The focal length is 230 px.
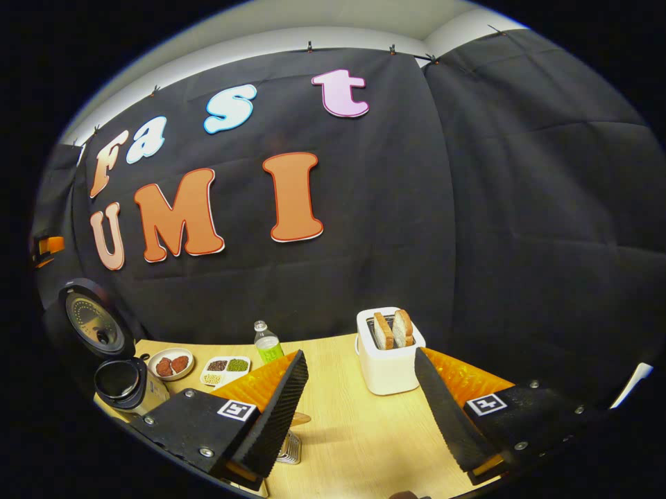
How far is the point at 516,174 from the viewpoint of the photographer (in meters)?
0.435

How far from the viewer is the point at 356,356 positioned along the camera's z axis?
1.795 feet

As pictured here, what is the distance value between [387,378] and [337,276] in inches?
15.76

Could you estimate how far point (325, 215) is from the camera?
66.1cm

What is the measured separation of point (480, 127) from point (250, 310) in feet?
3.449

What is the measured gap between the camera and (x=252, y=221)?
64.3 centimetres

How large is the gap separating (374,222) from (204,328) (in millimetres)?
759

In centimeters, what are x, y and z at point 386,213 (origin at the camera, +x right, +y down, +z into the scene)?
(16.8, -12.9, 67.4)

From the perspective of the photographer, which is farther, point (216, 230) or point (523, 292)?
point (216, 230)

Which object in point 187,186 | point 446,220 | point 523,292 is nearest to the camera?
point 523,292

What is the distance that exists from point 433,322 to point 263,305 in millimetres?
635

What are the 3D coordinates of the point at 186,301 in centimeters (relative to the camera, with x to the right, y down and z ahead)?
(-54.2, 20.7, 66.3)

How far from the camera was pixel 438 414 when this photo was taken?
6.9cm

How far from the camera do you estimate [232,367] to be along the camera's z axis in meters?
0.520

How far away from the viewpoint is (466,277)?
669 mm

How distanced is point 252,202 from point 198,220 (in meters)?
0.195

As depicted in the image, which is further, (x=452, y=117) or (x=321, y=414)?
(x=452, y=117)

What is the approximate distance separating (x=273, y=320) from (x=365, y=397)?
17.19 inches

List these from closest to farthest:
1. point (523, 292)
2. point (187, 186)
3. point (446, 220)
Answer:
1. point (523, 292)
2. point (187, 186)
3. point (446, 220)

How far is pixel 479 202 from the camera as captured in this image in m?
0.587

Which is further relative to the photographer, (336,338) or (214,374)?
(336,338)

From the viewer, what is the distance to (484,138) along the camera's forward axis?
0.505 metres

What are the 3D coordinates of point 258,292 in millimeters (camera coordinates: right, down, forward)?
(-247, 156, 686)
